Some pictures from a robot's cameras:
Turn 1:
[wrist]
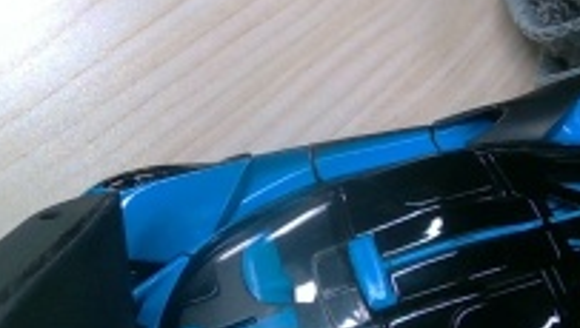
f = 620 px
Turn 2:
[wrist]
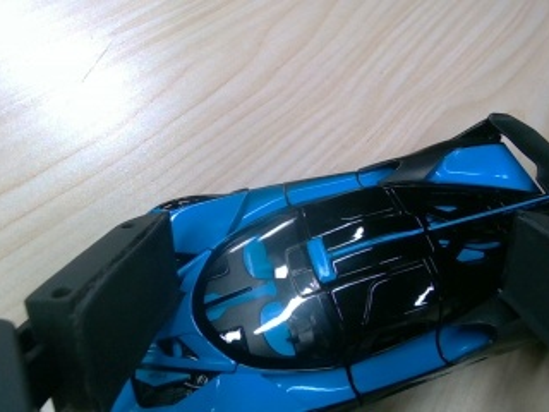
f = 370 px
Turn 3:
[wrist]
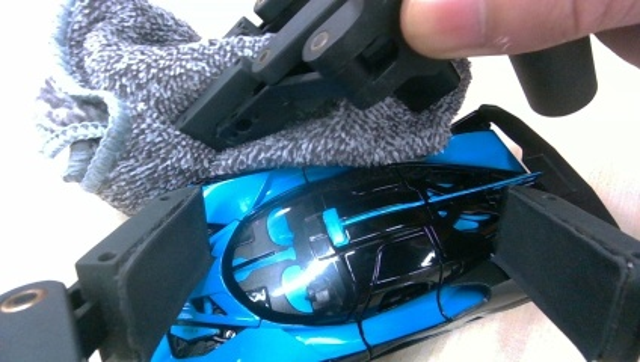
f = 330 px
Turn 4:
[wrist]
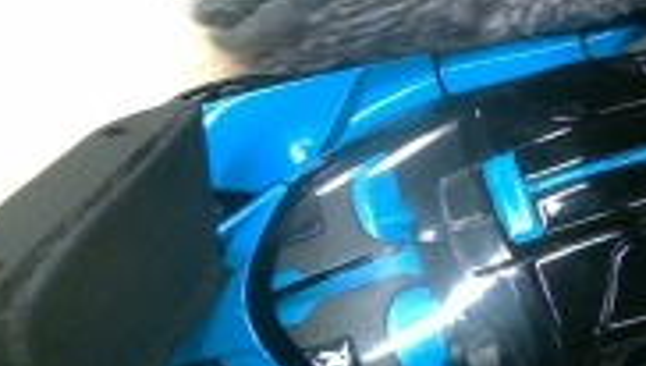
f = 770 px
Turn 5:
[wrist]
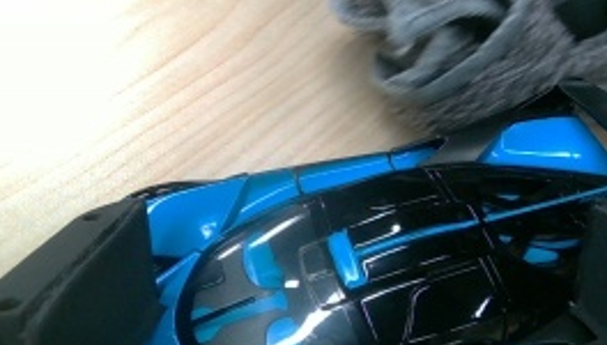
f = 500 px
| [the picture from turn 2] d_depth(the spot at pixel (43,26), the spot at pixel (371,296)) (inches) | 4.2 |
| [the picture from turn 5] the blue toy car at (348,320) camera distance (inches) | 3.1 |
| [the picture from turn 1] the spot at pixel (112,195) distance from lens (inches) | 3.5 |
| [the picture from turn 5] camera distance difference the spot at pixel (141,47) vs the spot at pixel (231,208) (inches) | 2.9 |
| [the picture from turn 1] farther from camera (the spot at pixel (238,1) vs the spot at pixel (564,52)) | spot at pixel (238,1) |
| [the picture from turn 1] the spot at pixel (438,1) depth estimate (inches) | 7.0 |
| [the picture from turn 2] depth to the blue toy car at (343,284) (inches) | 3.6 |
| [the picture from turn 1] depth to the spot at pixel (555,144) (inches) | 4.1 |
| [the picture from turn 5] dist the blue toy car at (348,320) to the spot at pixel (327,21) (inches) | 5.5 |
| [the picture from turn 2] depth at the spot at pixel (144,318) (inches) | 3.0 |
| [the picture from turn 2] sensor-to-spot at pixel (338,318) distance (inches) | 3.5 |
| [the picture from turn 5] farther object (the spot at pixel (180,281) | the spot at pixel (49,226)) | spot at pixel (49,226) |
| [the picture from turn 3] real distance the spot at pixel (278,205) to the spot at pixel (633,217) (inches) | 6.2 |
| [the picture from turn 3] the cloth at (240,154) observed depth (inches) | 4.2 |
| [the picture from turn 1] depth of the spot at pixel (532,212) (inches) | 3.8 |
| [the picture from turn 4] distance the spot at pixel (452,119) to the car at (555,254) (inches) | 0.9 |
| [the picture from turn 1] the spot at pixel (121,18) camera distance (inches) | 6.7 |
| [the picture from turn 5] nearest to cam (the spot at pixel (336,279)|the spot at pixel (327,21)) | spot at pixel (336,279) |
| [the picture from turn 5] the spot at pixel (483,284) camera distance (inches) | 3.3 |
